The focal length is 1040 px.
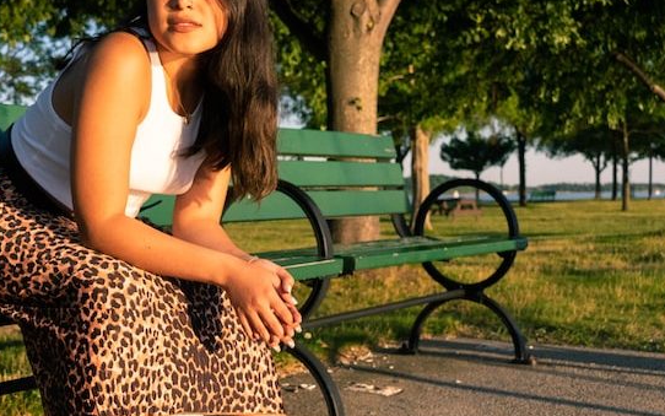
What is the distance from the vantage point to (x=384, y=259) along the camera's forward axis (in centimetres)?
396

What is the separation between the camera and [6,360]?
5290mm

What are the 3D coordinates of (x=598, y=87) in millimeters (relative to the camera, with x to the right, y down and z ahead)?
(4254, -1922, 16710)

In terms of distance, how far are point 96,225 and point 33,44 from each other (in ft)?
72.3

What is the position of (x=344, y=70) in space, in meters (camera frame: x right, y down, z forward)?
(0.09, -1.08, 8.26)

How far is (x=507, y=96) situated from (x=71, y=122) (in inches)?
655

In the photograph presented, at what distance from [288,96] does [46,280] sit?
2834 centimetres

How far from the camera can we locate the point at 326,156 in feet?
17.1

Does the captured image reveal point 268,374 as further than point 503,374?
No

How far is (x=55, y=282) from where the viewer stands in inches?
87.7

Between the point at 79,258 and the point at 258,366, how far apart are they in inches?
18.5

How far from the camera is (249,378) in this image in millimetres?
2348

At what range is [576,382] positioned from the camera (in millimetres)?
4475

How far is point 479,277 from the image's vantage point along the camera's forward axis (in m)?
8.93

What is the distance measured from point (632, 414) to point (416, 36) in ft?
34.4

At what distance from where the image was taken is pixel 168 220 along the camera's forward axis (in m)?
4.10

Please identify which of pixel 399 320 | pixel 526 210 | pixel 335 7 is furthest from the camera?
pixel 526 210

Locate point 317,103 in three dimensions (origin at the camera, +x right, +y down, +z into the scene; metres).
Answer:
(-0.33, -2.28, 23.05)

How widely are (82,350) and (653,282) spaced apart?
660 centimetres

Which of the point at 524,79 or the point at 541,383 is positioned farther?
the point at 524,79

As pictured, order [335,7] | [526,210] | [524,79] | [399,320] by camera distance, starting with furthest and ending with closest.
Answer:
[526,210] > [524,79] > [335,7] > [399,320]

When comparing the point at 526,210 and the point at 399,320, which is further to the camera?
the point at 526,210

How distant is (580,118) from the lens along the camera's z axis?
1818cm
